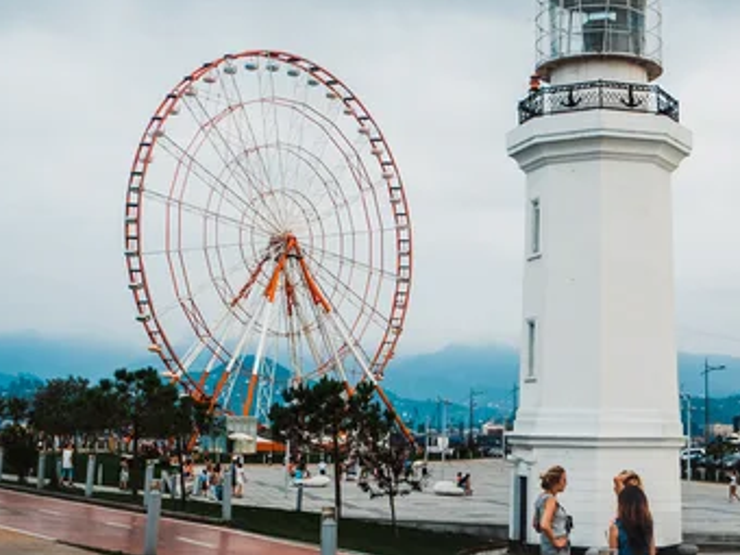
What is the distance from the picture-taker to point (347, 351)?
47707mm

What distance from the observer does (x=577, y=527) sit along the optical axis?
76.1 ft

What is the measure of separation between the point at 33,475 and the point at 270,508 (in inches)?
522

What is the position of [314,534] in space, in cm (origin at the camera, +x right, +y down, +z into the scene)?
(-103, 484, 2244)

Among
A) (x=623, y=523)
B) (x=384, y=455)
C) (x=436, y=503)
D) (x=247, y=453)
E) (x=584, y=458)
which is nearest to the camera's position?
(x=623, y=523)

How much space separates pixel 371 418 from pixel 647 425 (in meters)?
6.98

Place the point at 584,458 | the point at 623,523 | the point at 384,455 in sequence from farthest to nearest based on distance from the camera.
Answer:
the point at 384,455, the point at 584,458, the point at 623,523

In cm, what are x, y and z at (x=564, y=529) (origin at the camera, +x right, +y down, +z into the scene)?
(178, 231, 1072)

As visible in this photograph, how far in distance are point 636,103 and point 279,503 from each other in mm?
19927

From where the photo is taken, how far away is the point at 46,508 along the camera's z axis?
2612 cm

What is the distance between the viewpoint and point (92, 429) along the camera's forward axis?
139 ft

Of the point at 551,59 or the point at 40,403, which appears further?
the point at 40,403

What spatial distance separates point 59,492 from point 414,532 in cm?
1032

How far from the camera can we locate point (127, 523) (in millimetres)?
22985

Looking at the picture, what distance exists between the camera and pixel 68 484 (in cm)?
3709

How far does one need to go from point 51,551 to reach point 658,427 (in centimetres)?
1275

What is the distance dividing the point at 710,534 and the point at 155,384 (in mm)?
15562

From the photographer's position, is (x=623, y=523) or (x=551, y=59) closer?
(x=623, y=523)

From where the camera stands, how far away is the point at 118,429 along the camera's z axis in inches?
1875

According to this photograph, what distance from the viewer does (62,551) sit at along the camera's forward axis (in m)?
15.5

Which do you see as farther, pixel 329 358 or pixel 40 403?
pixel 40 403

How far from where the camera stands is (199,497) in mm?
37676

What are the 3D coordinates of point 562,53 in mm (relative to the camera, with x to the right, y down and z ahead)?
(4169, -4859, 25142)
